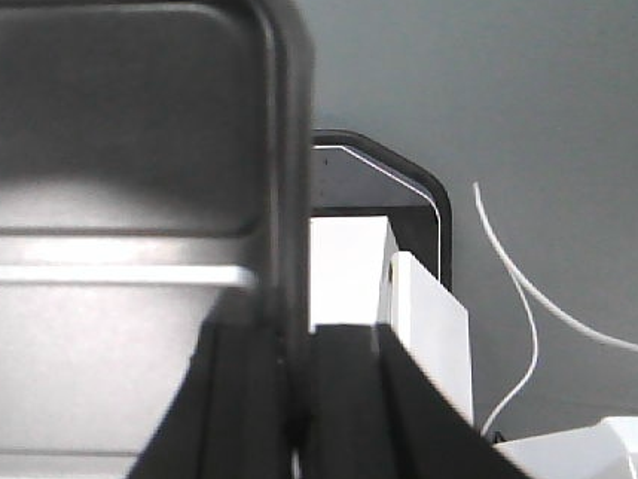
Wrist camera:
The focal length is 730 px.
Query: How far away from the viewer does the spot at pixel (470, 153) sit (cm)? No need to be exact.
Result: 105
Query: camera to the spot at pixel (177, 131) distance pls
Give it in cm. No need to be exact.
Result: 14
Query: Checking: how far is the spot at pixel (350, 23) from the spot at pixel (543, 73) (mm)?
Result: 279
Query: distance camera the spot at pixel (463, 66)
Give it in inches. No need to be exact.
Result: 41
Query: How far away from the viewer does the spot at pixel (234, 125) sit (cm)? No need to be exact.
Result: 14
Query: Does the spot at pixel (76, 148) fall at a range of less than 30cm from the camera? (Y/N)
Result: Y
